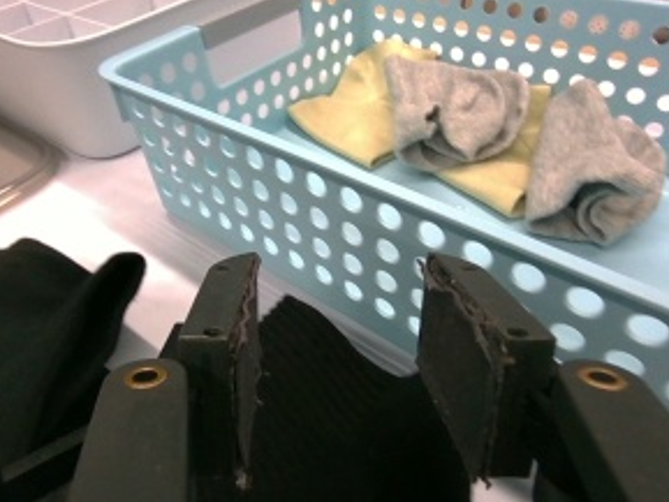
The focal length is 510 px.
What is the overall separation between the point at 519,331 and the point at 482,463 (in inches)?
0.86

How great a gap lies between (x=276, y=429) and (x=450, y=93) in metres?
0.219

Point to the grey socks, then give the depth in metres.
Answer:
(584, 156), 0.244 metres

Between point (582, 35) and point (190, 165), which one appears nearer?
point (190, 165)

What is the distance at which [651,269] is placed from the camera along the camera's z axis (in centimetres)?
23.6

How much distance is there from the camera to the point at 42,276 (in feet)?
0.676

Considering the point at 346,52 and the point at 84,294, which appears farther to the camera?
the point at 346,52

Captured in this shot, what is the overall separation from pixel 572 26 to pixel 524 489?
0.787 ft

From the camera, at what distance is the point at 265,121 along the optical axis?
1.044 ft

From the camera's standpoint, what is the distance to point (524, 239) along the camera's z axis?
0.134 metres

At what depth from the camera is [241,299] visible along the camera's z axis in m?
0.084

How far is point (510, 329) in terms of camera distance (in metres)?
0.075

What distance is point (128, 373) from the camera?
0.067m

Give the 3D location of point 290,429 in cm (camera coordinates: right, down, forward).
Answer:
(-1.6, 6.4, 17.7)

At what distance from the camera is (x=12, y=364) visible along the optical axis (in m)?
0.176

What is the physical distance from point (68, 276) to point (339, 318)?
0.390 ft

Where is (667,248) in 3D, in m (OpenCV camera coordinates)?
(0.156, -0.001, 0.247)

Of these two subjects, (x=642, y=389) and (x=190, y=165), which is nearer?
(x=642, y=389)
